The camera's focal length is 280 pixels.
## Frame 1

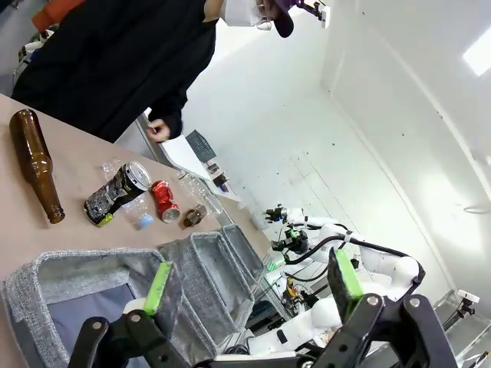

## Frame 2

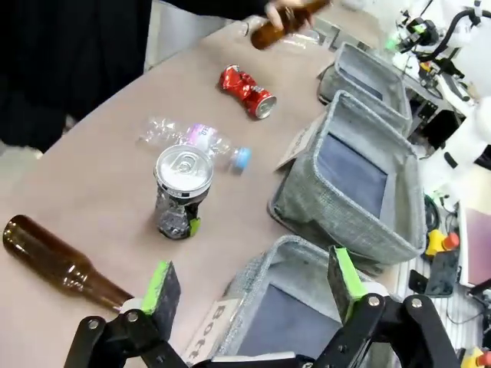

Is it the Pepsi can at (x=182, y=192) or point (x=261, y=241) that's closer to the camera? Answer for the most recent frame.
the Pepsi can at (x=182, y=192)
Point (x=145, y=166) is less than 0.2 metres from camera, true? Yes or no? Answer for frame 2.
no
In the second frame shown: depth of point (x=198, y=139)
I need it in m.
0.38 metres
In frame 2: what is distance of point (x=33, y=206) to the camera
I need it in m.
0.31 metres
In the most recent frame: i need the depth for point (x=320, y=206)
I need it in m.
0.34 metres
